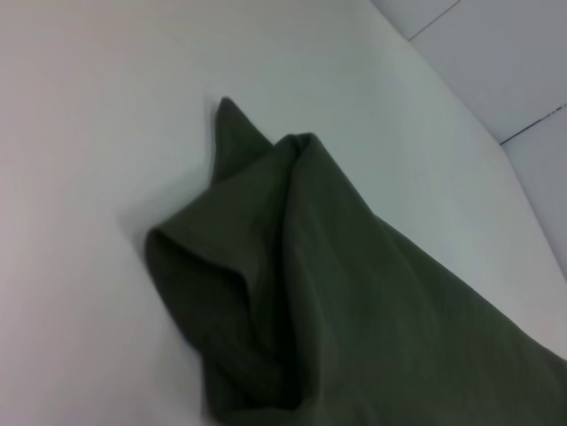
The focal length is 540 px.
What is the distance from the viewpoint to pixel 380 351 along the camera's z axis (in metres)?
0.332

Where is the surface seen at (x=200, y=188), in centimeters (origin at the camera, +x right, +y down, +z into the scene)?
(-4.2, -1.5, 29.5)

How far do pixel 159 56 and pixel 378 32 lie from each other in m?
0.609

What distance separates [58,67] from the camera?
0.261m

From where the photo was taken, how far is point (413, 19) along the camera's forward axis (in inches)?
38.63

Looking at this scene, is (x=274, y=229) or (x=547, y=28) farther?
(x=547, y=28)

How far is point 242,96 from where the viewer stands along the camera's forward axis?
39.1cm

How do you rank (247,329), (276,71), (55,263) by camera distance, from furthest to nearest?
(276,71)
(247,329)
(55,263)

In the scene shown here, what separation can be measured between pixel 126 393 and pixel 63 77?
15.2 centimetres

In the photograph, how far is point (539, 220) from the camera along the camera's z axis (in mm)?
1107

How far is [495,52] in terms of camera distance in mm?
1049

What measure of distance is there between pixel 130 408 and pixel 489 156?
3.265 feet

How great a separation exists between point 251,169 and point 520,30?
2.977ft

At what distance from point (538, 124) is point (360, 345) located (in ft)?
3.481

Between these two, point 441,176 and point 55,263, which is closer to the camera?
point 55,263

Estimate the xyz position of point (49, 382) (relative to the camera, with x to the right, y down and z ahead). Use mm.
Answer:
(-74, 54, 177)

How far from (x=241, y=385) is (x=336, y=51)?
1.586 feet

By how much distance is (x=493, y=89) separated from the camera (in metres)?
1.117

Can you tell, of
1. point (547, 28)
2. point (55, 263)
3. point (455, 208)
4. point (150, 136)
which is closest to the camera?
point (55, 263)

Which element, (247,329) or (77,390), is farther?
(247,329)

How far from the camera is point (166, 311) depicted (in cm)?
23.1

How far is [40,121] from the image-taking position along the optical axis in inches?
9.19

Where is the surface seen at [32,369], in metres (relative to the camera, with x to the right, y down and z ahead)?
(-0.079, 0.049, 0.175)
